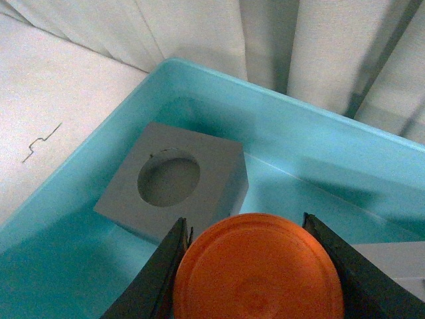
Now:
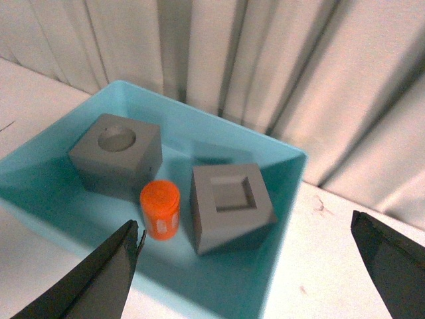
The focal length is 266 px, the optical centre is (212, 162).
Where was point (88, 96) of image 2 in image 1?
[145, 77]
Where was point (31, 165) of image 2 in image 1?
[49, 225]
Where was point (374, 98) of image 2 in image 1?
out of view
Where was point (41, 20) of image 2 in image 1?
out of view
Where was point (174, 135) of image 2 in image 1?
[266, 143]
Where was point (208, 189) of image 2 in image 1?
hidden
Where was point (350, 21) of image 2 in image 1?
out of view
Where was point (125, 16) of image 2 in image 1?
out of view
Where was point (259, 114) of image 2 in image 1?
out of view
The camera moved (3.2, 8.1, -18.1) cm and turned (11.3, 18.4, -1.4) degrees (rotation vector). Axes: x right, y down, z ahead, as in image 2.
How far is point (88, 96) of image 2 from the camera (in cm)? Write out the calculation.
In image 1: (145, 77)
Lens distortion: small
With the camera's turn undone = (145, 77) rotated by (-11.3, -18.4, 1.4) degrees = (50, 122)
Parallax in x = 50 − 88 = -38 px
Pixels from centre = 50 − 212 = -162 px
Depth = (focal length × move right − pixels from centre × move ahead) / parallax = (266 × 3.2 − (-162) × (-18.1)) / (-38) = (851.2 − 2932.2) / (-38) = -2081 / (-38) = 54.8 cm
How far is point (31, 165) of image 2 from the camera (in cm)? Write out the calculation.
In image 1: (49, 225)
Lens distortion: small
With the camera's turn undone = (49, 225) rotated by (-11.3, -18.4, 1.4) degrees = (-132, 311)
Parallax in x = -132 − 31 = -163 px
Pixels from centre = -132 − 212 = -344 px
Depth = (focal length × move right − pixels from centre × move ahead) / parallax = (266 × 3.2 − (-344) × (-18.1)) / (-163) = (851.2 − 6226.4) / (-163) = -5375.2 / (-163) = 33.0 cm
